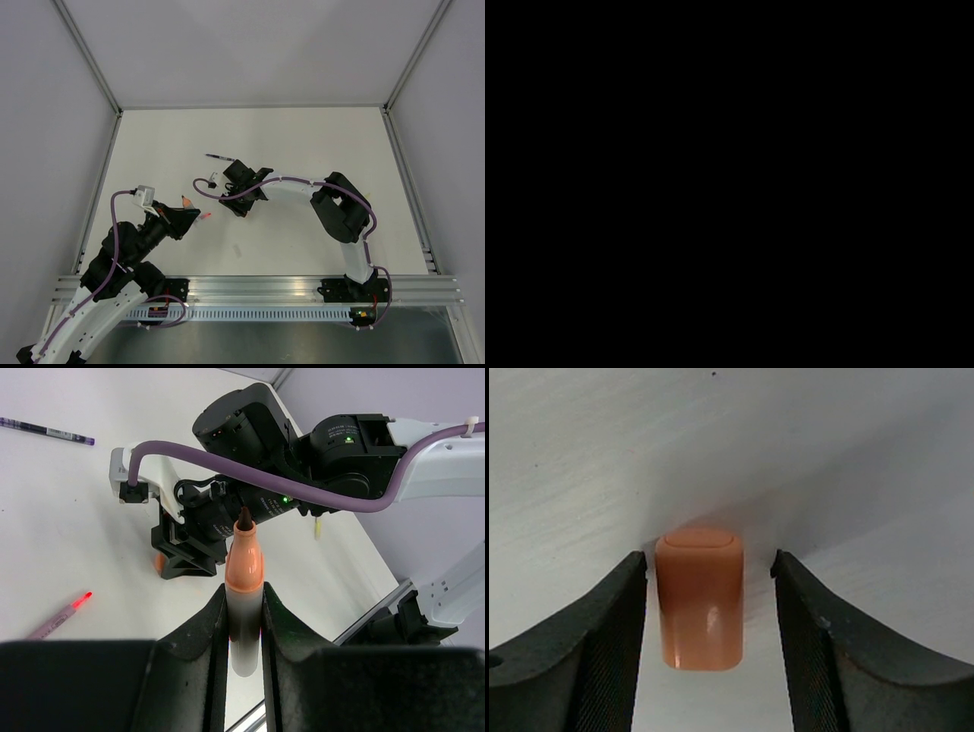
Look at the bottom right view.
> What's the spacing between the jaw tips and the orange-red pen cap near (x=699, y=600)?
Something like 12 mm.
